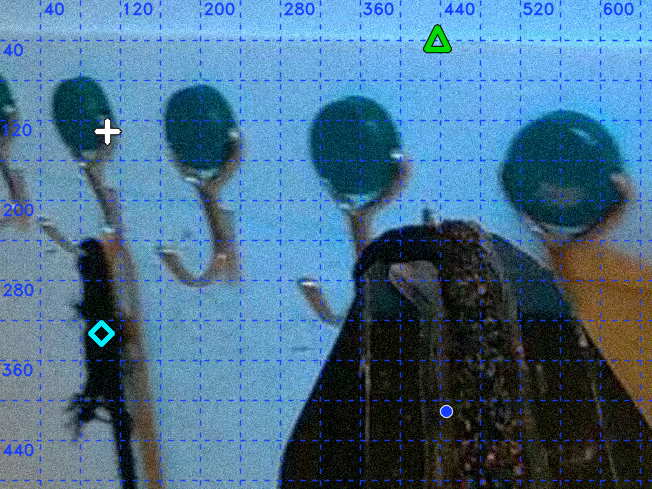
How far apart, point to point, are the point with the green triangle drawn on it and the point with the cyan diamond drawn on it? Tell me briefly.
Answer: That's roughly 5.3 inches.
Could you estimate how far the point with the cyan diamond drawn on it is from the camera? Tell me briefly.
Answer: Maybe 9.4 inches.
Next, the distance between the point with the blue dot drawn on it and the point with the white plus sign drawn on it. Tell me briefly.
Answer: roughly 6.2 inches
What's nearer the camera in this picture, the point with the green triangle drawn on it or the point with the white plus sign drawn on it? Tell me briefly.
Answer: The point with the green triangle drawn on it, it seems.
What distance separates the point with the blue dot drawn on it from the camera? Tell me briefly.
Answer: Approximately 3.0 inches.
